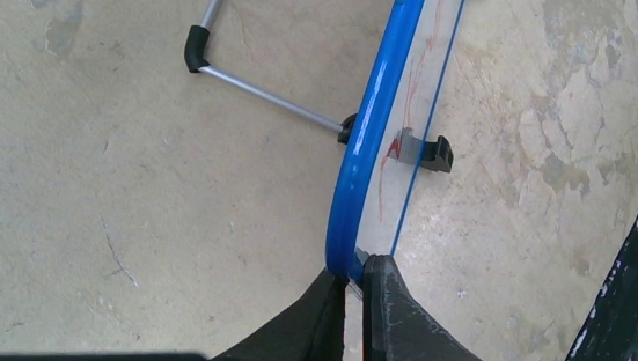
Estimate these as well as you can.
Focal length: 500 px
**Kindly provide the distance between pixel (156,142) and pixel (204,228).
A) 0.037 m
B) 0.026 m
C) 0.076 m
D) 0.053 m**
D

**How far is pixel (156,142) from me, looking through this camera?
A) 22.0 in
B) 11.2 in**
B

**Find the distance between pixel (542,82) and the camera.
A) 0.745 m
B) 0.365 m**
B

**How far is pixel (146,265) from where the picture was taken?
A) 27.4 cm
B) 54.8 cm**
A

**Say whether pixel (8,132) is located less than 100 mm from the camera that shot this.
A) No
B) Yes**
A

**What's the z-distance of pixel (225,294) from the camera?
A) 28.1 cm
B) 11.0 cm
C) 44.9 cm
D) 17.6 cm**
A

